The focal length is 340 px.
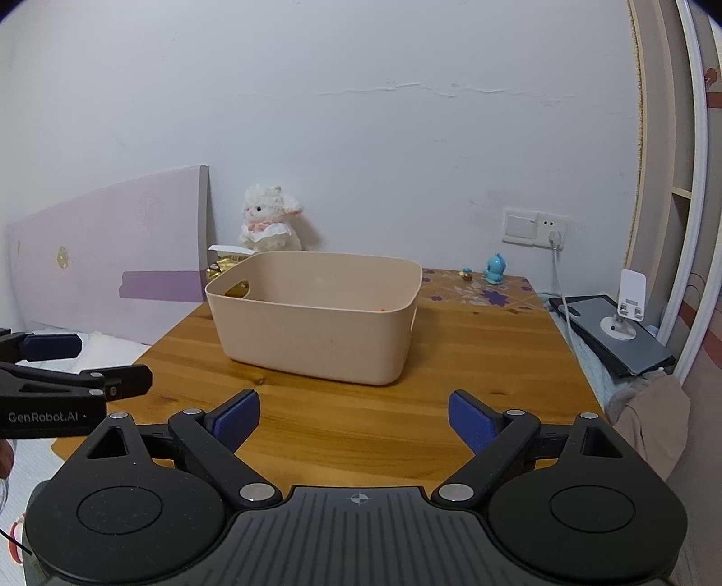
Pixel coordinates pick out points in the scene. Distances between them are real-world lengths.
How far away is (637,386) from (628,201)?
1.629 feet

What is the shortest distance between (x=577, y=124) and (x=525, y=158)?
0.582 feet

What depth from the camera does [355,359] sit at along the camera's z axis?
399 millimetres

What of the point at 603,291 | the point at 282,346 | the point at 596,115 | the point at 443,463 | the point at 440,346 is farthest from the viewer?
the point at 603,291

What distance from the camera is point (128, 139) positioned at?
76.2 cm

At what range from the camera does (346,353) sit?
39.7cm

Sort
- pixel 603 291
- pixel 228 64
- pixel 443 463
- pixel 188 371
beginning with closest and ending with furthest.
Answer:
pixel 443 463
pixel 188 371
pixel 228 64
pixel 603 291

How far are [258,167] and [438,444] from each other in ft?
2.471

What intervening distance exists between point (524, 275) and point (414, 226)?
308mm

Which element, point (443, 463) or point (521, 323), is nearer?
point (443, 463)

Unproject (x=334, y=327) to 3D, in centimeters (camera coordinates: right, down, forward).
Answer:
(-2.9, 1.2, 38.0)

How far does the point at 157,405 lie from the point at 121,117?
961mm

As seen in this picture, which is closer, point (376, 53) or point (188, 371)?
point (188, 371)

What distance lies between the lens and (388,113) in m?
0.666

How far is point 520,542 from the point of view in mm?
41

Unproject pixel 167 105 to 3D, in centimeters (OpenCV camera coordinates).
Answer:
(-54.9, -60.3, 70.5)

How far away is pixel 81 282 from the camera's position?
92.2cm

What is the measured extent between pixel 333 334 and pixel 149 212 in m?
0.778

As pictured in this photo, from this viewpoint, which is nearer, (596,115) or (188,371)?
(188,371)

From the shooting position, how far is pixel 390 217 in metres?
0.782

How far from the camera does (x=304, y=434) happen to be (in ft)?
1.167

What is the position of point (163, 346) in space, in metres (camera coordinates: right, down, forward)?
(-0.341, 0.052, 0.513)

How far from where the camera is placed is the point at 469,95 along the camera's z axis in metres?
0.612
